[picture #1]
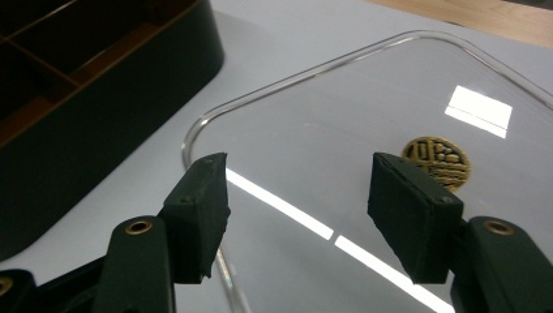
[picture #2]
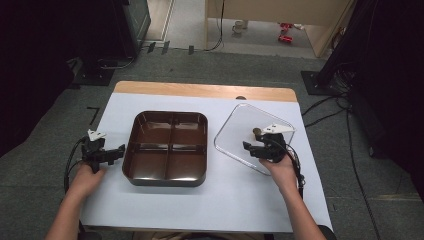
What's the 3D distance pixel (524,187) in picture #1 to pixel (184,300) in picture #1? 20.8 cm.
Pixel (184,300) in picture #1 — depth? 15.4 cm.
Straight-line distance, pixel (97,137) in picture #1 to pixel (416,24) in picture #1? 28.1 cm.
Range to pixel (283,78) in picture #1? 24.0 cm.
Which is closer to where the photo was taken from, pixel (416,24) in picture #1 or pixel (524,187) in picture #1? Pixel (524,187) in picture #1.
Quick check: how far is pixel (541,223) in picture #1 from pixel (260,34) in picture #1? 25.7 cm.
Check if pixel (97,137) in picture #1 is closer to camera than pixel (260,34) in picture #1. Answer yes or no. Yes.
